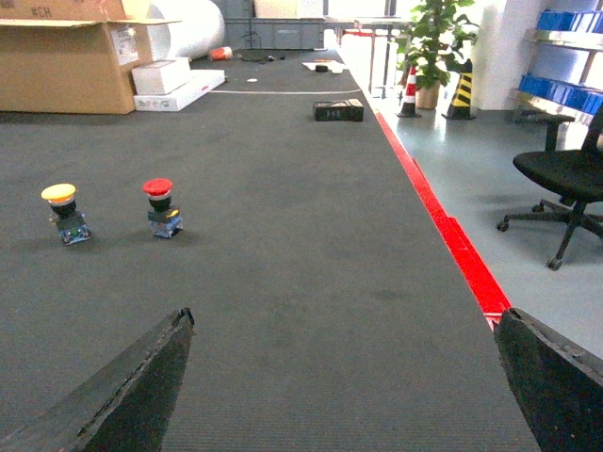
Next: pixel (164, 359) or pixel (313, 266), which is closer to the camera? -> pixel (164, 359)
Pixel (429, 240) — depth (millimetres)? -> 554
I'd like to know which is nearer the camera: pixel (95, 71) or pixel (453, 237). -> pixel (453, 237)
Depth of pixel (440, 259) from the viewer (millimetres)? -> 510
